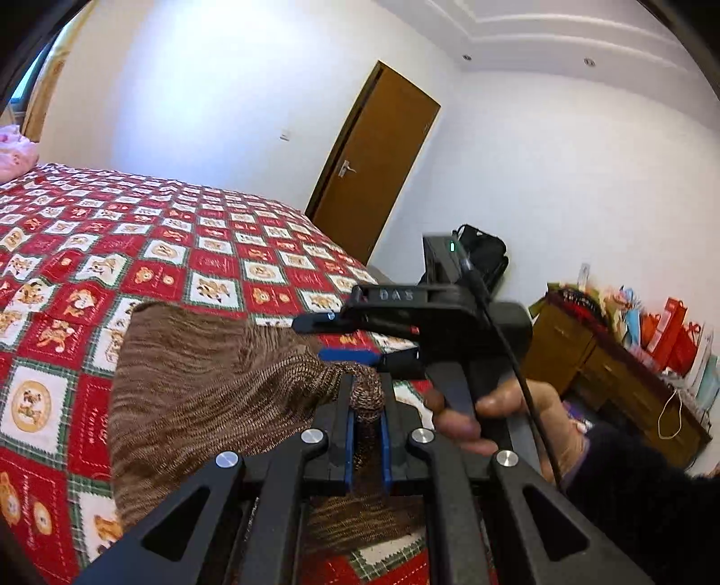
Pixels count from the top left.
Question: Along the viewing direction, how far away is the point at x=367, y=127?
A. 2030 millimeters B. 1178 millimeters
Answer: A

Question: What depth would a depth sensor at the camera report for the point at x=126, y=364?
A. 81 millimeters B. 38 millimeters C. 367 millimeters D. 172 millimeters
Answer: D

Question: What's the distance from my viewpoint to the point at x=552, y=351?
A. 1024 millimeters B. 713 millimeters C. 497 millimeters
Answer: A

